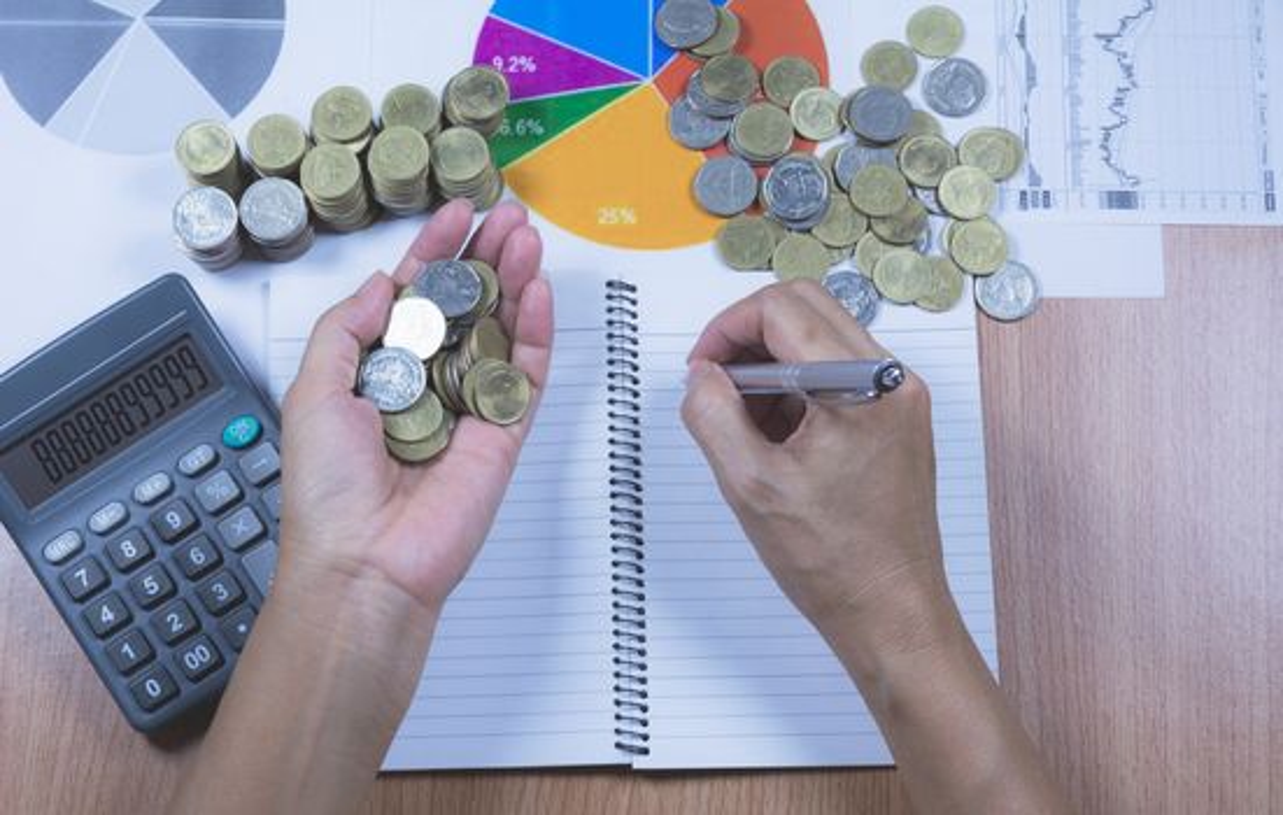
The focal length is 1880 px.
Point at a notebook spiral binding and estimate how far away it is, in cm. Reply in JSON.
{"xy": [625, 522], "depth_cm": 80.4}
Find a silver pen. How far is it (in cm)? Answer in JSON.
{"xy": [820, 378], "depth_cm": 70.7}
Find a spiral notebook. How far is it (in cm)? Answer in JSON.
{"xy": [653, 560], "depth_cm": 80.3}
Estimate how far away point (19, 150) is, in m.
0.828
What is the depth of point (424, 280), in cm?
77.7
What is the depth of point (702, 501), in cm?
80.6
